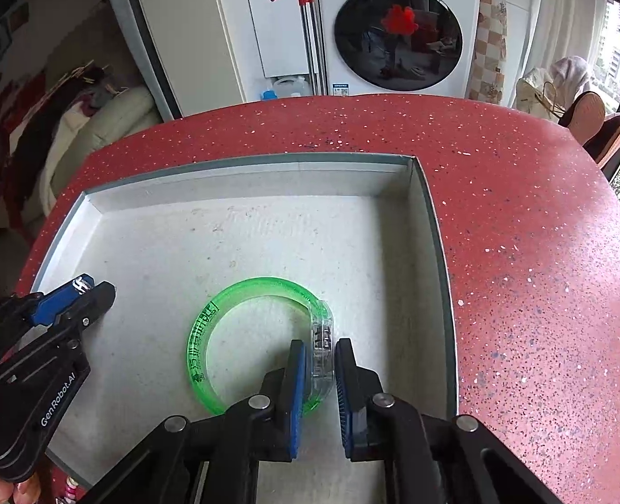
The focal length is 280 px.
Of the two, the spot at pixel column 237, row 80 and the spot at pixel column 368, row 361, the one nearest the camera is the spot at pixel column 368, row 361.
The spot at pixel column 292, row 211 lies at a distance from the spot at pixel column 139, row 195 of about 13.7 cm.
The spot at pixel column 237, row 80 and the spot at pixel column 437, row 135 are 79.6 cm apart.
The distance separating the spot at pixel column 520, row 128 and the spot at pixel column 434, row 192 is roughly 20.6 cm.
